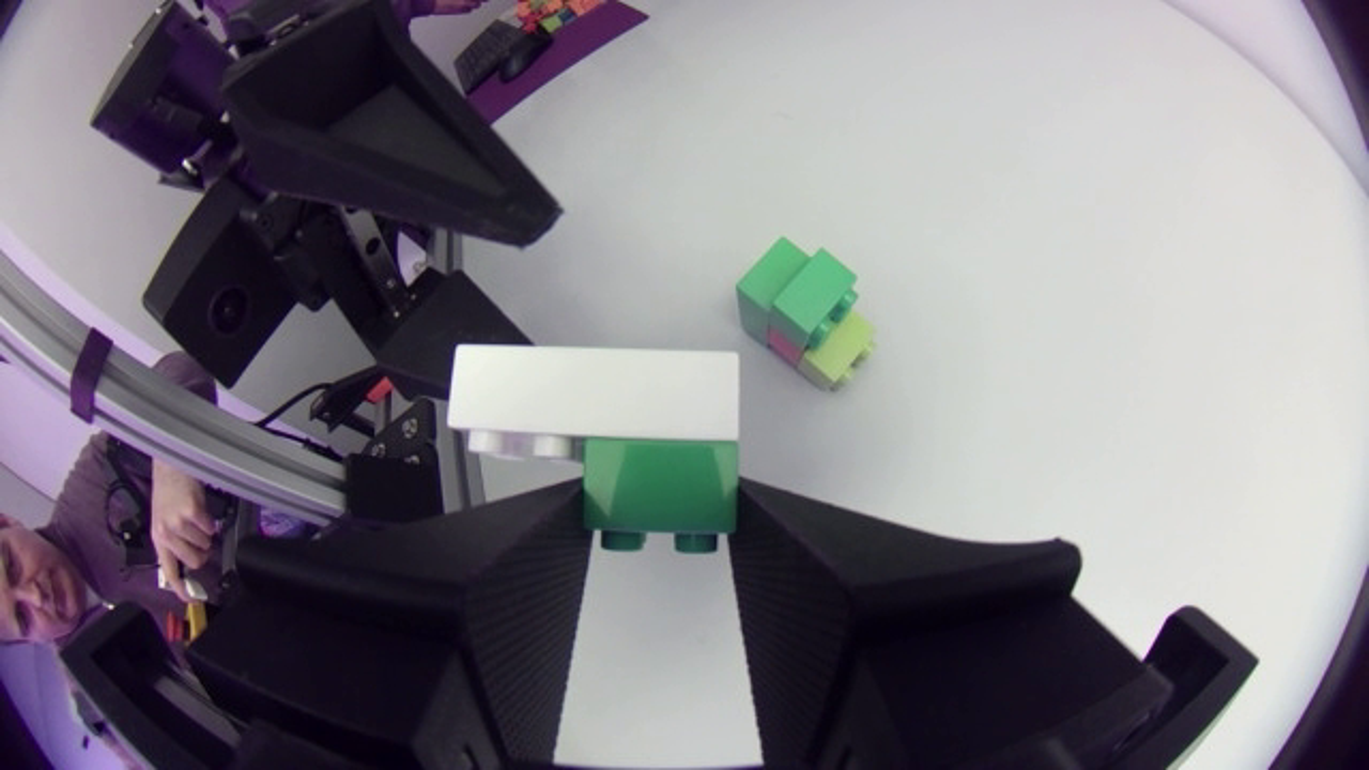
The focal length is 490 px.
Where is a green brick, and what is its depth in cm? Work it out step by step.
Location: (666, 475)
Edges: (658, 530), (660, 441)
Apparent span = sqrt((660 - 658)^2 + (530 - 441)^2) = 89 px
Physical span: about 1.9 cm
Depth = focal length * physical span / apparent span = 490 * 1.9 / 89 = 10.5 cm
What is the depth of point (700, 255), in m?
0.309
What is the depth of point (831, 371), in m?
0.203
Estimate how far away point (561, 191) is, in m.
0.428
